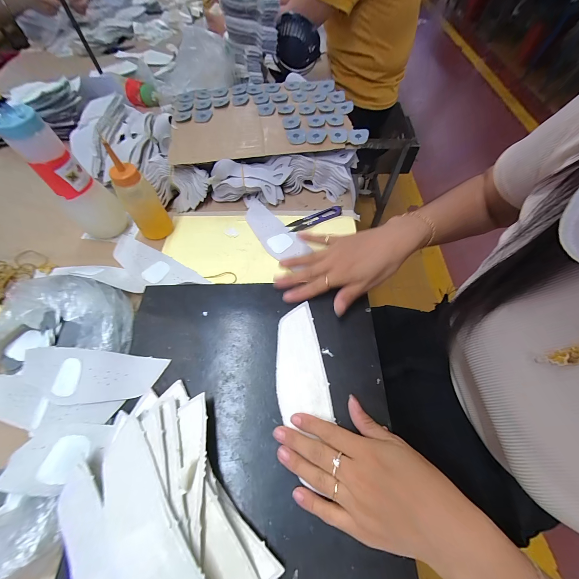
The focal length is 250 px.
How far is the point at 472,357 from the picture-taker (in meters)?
0.25

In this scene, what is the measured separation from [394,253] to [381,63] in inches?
32.55

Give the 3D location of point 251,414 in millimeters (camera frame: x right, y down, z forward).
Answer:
(-41, 135, 274)

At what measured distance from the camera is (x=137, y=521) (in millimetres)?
204

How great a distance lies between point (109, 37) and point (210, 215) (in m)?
0.98

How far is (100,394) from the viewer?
0.887 ft

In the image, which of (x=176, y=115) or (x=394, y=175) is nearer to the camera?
(x=176, y=115)

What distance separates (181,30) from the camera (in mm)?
928

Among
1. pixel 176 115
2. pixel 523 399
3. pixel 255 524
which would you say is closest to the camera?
pixel 523 399

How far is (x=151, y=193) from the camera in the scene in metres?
0.37

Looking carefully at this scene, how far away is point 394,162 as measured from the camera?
1078 millimetres

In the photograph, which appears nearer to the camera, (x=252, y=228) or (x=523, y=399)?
(x=523, y=399)

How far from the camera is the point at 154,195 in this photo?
37.7 centimetres

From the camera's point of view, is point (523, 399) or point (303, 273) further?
point (303, 273)

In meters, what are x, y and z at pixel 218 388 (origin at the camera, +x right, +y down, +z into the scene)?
(-0.080, 0.112, 0.286)

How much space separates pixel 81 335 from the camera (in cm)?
30.4

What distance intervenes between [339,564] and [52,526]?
0.824ft

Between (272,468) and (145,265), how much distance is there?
0.33 m

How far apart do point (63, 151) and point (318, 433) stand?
450 mm

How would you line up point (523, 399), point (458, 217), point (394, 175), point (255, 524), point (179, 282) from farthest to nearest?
point (394, 175), point (179, 282), point (458, 217), point (255, 524), point (523, 399)

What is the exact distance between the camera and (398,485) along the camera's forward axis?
0.662 feet

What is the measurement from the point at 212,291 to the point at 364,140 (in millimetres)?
361

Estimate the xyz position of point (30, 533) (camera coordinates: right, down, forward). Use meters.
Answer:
(-0.219, 0.206, 0.213)
